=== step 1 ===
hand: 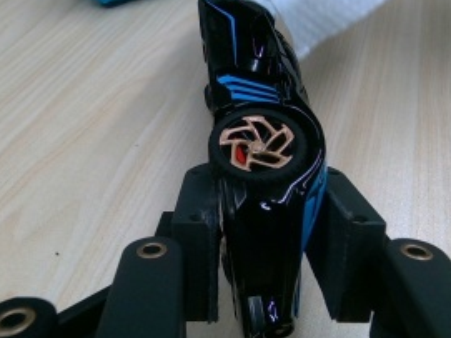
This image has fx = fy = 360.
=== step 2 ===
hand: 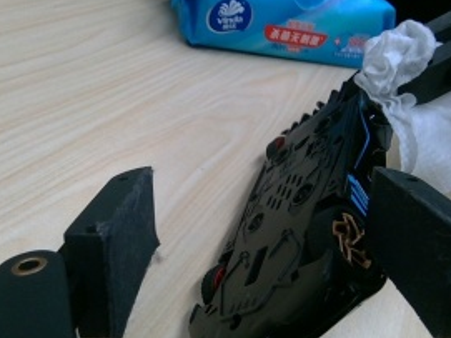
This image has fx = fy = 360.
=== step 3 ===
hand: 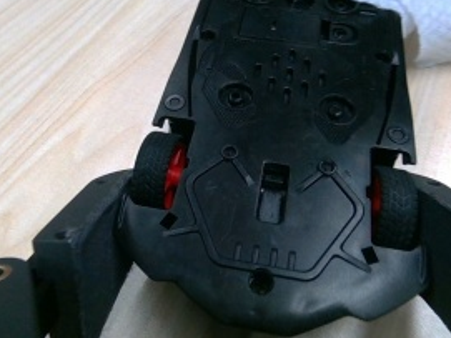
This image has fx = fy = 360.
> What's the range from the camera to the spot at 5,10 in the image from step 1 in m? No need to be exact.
0.27 m
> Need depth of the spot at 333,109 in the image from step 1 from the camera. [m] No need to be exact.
0.18 m
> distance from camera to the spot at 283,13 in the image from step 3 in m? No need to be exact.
0.10 m
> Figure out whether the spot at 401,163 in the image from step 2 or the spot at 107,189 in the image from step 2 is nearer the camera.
the spot at 107,189 in the image from step 2
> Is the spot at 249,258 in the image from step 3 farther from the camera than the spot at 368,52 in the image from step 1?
no
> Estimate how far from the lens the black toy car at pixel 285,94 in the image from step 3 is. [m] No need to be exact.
0.09 m
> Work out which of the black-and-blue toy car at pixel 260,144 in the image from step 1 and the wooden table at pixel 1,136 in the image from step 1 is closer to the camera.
the black-and-blue toy car
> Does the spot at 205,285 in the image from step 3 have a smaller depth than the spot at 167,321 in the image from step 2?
yes
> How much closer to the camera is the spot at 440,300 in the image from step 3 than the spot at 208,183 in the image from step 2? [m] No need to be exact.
0.12 m
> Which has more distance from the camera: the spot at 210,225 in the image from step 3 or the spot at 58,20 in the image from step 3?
the spot at 58,20 in the image from step 3
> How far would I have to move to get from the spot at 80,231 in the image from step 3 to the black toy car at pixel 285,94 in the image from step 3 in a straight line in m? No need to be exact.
0.06 m
